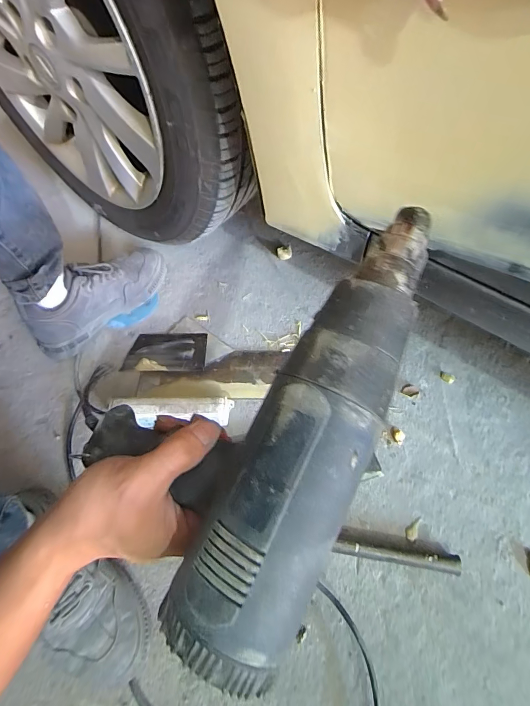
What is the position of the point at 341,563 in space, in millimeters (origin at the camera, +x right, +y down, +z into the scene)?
(98, 272, 460)

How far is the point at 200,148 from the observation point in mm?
436

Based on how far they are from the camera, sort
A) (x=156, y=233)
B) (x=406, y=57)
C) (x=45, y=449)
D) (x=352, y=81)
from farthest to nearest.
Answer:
(x=156, y=233), (x=45, y=449), (x=352, y=81), (x=406, y=57)

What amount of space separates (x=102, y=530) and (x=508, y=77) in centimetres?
36.5

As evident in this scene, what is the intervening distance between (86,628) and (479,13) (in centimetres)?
61.8

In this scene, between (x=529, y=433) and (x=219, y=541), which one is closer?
(x=219, y=541)

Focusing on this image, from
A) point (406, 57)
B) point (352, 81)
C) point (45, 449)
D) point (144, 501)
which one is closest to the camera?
point (144, 501)

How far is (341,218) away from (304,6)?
17.8 cm

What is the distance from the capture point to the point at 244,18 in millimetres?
278

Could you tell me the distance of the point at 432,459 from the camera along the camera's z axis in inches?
20.72

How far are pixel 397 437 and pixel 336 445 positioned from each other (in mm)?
396

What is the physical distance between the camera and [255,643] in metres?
0.160

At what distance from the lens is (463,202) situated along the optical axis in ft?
0.977

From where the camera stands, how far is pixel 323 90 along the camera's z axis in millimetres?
288

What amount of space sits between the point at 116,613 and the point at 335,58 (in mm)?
571

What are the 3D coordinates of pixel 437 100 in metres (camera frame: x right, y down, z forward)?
(0.121, -0.177, 0.254)

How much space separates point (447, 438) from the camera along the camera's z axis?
0.539 m

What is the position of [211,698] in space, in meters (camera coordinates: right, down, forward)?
(-0.062, 0.399, 0.406)

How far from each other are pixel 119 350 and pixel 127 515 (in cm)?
46.8

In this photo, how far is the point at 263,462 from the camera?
0.182 meters

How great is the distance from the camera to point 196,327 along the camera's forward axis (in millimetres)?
634

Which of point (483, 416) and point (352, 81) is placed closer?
point (352, 81)

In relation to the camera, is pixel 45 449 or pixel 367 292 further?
pixel 45 449
